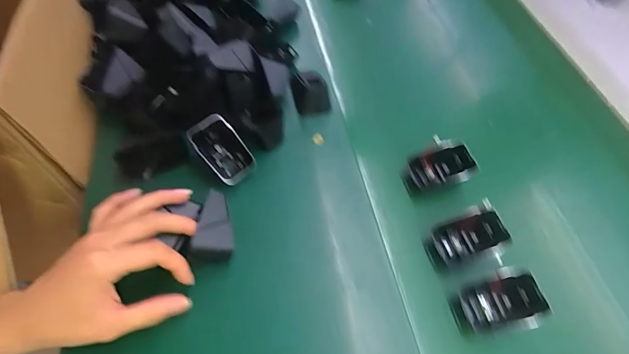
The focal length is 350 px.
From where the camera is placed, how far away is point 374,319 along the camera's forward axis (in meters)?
0.42

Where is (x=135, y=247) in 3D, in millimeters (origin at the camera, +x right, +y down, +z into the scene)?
(-141, 55, 276)

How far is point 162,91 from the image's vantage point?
417 mm

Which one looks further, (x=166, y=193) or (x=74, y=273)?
(x=166, y=193)

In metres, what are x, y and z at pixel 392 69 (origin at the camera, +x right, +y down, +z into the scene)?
(0.382, -0.523, 1.717)

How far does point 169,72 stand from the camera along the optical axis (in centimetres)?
40.9

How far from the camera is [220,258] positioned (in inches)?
12.71

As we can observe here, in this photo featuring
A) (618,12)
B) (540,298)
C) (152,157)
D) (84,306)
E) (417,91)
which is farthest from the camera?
(417,91)

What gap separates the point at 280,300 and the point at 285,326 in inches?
1.18

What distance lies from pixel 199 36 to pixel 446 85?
1493mm

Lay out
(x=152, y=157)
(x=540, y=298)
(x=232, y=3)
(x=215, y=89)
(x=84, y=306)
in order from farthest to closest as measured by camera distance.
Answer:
(x=232, y=3) > (x=215, y=89) > (x=152, y=157) > (x=540, y=298) > (x=84, y=306)

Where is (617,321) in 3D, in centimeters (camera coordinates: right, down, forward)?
(60.8, 28.9, 70.5)

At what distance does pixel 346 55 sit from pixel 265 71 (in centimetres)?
119.9

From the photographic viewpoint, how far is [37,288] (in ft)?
0.87

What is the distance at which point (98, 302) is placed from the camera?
0.867 feet

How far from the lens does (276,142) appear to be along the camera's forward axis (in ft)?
1.38

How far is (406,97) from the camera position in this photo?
1.67m

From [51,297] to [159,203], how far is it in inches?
3.97

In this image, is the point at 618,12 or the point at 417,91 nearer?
the point at 618,12

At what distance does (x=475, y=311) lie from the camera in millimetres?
324

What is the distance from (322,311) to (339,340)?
4.0cm

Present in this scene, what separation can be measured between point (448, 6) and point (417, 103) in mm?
495

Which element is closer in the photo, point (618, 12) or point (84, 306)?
point (84, 306)
